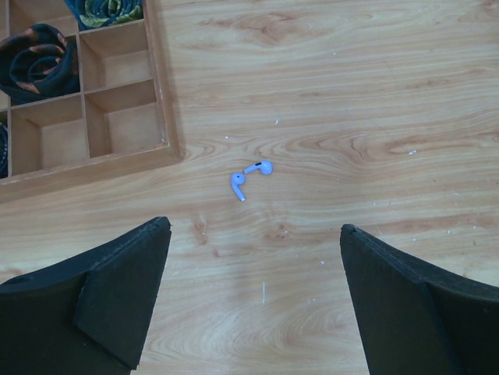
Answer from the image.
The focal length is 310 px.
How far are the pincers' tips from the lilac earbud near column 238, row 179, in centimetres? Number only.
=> 20.3
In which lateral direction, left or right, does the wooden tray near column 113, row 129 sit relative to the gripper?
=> left
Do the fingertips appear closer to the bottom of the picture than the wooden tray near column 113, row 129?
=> yes
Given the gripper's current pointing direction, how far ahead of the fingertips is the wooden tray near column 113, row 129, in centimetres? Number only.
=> 21.6
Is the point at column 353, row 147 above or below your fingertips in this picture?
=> above
